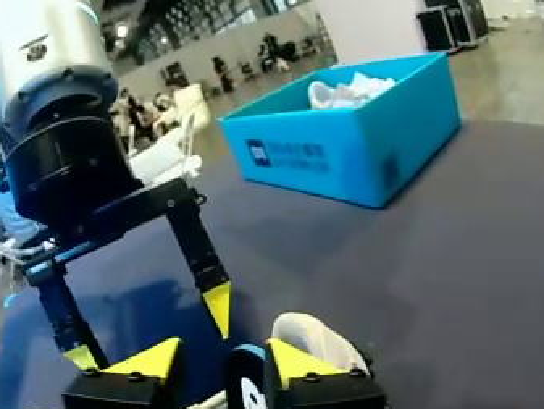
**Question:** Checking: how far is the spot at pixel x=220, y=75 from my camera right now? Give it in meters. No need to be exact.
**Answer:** 6.87 m

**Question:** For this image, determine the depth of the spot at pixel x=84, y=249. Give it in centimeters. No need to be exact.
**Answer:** 20 cm

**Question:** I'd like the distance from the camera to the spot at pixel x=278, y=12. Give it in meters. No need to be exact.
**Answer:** 6.58 m

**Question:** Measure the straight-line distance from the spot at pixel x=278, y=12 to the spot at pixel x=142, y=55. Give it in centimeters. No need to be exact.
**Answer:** 315 cm

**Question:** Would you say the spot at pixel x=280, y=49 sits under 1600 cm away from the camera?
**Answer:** Yes

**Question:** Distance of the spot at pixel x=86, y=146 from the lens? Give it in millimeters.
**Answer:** 144 mm

